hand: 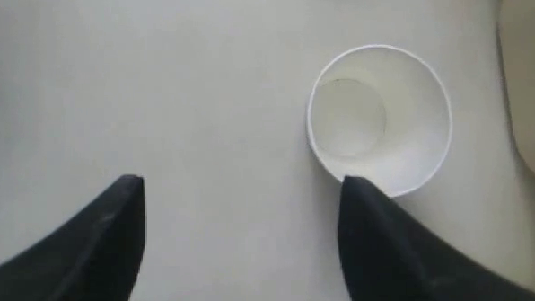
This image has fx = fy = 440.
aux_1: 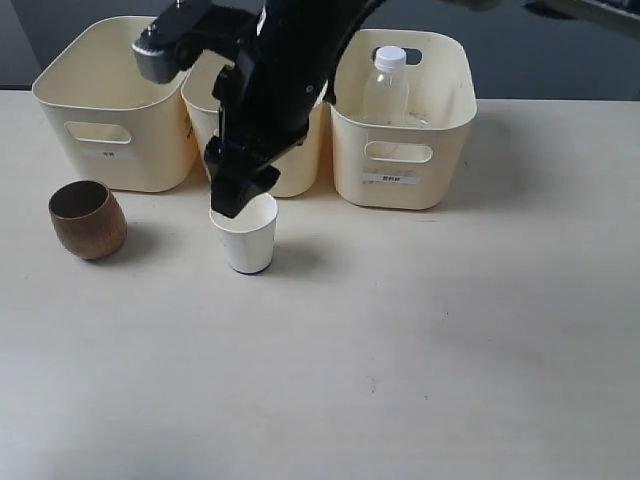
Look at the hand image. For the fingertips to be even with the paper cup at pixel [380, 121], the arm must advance 7 inches.
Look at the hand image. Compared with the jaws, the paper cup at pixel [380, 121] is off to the right.
